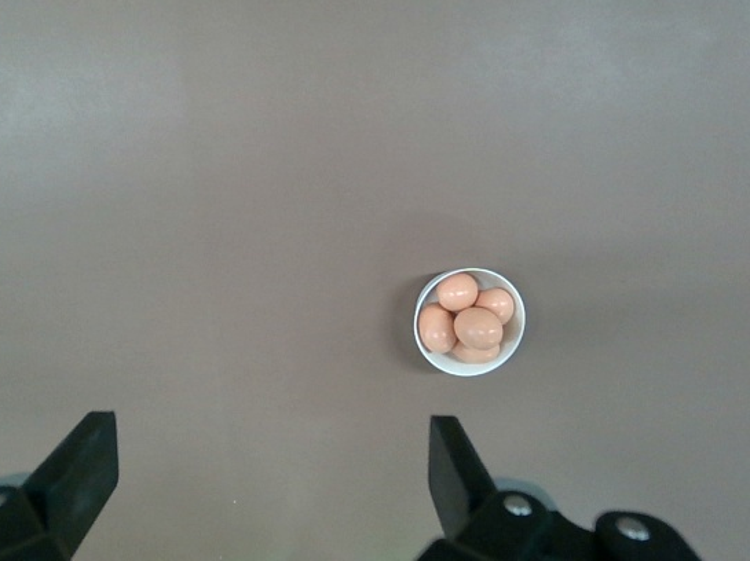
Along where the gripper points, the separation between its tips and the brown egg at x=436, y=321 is thirty-nine centimetres.
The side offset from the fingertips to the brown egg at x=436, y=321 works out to fifteen centimetres to the right.
